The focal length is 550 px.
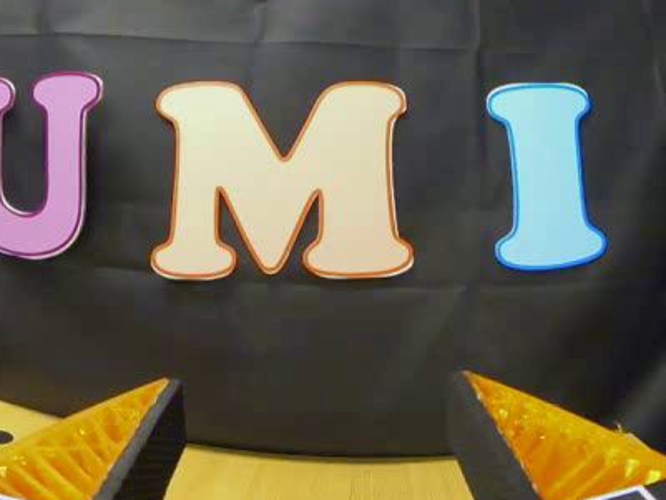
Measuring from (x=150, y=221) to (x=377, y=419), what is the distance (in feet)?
1.484

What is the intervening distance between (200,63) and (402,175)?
339mm

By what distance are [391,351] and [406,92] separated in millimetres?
414

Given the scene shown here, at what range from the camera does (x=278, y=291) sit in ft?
2.354

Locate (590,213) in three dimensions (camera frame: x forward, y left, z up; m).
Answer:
(0.725, -0.383, 0.047)

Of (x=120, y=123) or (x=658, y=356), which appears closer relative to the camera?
(x=120, y=123)

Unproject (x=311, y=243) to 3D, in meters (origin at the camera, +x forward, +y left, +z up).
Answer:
(0.714, 0.029, 0.010)

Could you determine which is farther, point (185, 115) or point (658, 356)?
point (658, 356)

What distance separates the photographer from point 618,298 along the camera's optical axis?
735 millimetres

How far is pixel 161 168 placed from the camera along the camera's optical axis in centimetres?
69.6

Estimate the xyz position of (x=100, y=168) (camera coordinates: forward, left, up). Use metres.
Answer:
(0.689, 0.328, 0.119)

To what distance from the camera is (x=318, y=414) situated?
741 mm

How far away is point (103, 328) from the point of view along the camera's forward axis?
72.1cm

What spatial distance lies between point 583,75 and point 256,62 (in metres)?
0.506

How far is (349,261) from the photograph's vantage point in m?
0.714

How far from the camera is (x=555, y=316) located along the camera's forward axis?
0.728 meters

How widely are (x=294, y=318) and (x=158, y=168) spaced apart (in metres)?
0.298

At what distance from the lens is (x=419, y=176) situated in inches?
28.33

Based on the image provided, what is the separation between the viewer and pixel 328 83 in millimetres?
710

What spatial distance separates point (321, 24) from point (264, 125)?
19.5 cm
